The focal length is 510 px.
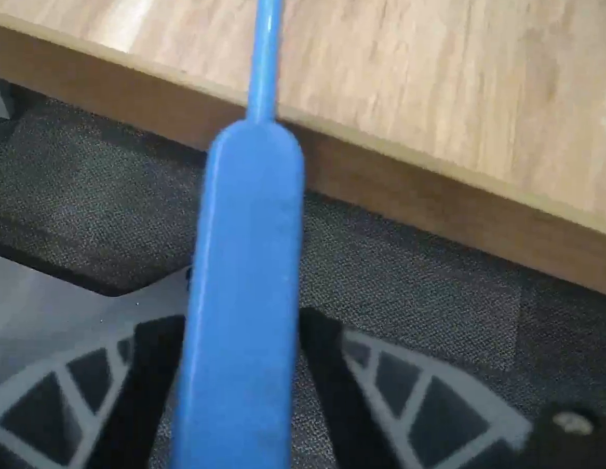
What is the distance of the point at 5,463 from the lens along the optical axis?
0.222 feet

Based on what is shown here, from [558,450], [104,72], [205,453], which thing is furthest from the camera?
[104,72]

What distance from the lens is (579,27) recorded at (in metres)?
0.139

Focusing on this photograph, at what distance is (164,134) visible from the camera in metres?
0.146

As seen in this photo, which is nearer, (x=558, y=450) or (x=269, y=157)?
(x=558, y=450)

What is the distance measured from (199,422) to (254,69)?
8.0cm

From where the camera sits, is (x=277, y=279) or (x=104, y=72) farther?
(x=104, y=72)

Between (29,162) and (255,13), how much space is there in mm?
926

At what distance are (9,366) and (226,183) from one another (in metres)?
0.754

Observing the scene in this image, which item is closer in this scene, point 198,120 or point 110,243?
point 198,120

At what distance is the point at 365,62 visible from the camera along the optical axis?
0.415ft

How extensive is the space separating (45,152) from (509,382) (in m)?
0.933

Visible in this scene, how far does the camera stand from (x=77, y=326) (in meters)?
0.729

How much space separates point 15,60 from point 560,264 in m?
0.166

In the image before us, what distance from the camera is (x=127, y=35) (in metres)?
0.121

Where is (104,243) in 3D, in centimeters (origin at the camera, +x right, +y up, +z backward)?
(-34.8, -1.8, -86.3)

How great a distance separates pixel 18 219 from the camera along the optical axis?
0.859m

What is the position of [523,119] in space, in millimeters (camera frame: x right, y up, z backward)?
(56, 28, -127)

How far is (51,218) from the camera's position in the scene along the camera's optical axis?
0.866m

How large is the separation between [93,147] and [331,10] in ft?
2.947

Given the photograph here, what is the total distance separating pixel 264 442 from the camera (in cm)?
9.7

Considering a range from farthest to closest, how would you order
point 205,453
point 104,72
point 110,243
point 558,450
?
1. point 110,243
2. point 104,72
3. point 205,453
4. point 558,450

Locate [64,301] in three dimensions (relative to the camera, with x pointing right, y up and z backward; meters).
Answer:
(-0.360, -0.107, -0.737)
